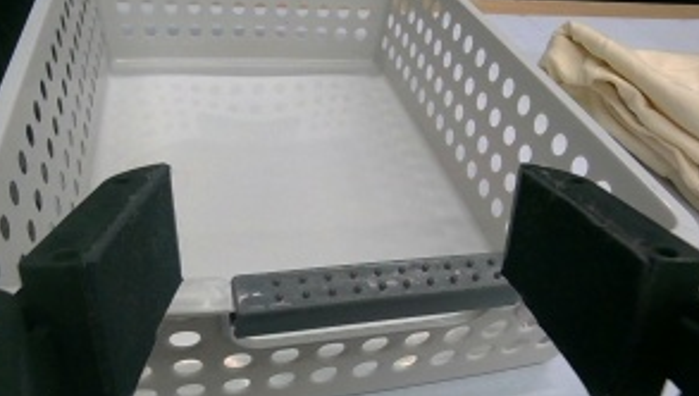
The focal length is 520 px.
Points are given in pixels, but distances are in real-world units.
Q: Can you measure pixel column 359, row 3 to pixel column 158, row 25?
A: 13.7 cm.
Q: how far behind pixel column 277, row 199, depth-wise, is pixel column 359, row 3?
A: 10.4 cm.
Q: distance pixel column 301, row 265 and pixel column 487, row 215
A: 9.7 cm.
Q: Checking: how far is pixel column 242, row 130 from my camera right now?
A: 31.0 cm.
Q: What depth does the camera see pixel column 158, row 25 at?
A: 34.1 cm.
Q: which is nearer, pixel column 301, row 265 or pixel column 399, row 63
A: Pixel column 301, row 265.
